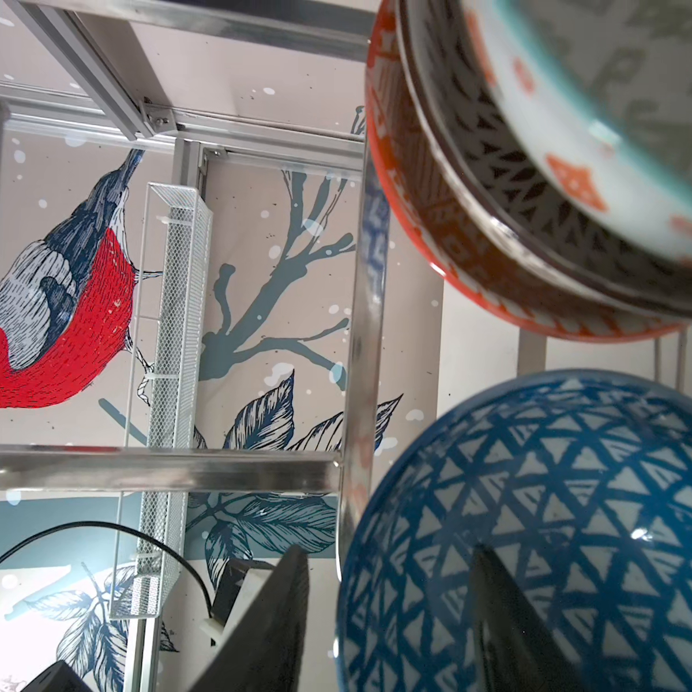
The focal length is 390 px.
Looking at the blue bowl at (580, 469), you'd find the gripper off to the left in this shot.
From the jaws, the orange-white patterned bowl at (484, 275) is off to the right as seen in the photo.
Considering only the image's vertical axis, the way the blue bowl at (580, 469) lies from the orange-white patterned bowl at (484, 275) is down.
